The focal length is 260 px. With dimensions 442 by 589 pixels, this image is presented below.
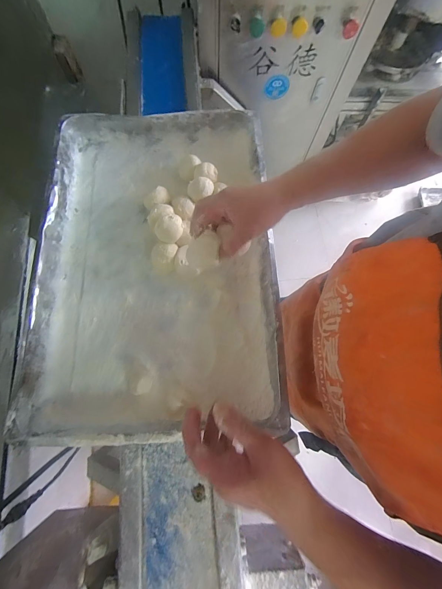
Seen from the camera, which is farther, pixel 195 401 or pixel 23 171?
pixel 23 171

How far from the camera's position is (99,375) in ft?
1.411

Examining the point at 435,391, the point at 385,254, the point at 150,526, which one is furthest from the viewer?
the point at 150,526

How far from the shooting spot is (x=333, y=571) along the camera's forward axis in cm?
23.8

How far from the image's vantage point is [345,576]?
9.29 inches

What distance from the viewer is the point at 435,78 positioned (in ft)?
3.657

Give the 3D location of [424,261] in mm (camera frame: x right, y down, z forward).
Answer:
(155, -26, 200)

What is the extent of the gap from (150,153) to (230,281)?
12.84 inches

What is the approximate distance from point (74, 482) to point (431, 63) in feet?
7.444

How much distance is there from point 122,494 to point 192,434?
22.1 centimetres

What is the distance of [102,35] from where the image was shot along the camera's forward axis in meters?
1.136

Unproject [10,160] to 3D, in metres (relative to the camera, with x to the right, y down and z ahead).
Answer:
(-0.893, -0.572, 1.113)

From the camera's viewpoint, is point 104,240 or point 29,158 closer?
point 104,240

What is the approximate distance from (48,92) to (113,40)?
0.918 m

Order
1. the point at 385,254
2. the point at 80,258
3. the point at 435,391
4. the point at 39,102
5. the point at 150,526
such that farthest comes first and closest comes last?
the point at 39,102
the point at 80,258
the point at 150,526
the point at 385,254
the point at 435,391

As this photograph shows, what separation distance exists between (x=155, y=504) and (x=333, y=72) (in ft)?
3.849

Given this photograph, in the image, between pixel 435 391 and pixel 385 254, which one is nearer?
pixel 435 391

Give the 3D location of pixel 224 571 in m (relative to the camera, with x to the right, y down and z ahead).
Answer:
(0.005, 0.378, 0.375)

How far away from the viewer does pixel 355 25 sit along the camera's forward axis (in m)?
0.659

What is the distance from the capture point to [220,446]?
0.986 ft

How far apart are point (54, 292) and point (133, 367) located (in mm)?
186

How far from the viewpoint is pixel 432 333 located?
18.7 centimetres

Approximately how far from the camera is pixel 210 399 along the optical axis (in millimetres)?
412
